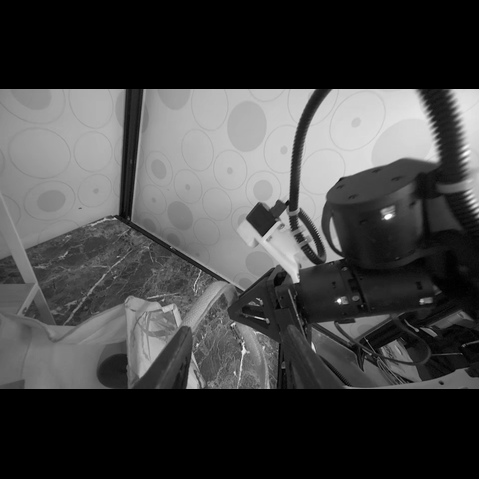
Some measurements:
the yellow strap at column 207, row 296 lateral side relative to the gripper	left
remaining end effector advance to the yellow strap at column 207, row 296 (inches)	3
